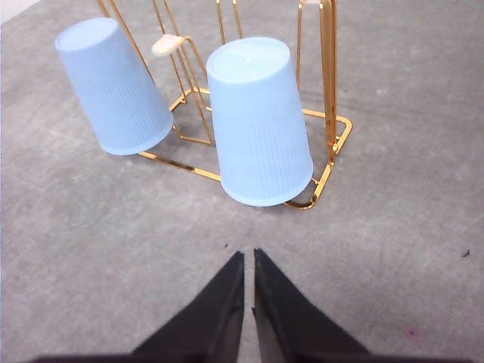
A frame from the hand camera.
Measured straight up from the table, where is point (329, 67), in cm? 11.4 cm.
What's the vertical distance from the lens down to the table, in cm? 26.8 cm.
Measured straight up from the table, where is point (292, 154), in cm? 8.0 cm.
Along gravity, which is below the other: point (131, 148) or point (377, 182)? Point (377, 182).
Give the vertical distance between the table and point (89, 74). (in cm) 12.6 cm.
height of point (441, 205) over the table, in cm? 0.0 cm.
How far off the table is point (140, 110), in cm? 8.0 cm.
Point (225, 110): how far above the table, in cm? 12.6 cm.
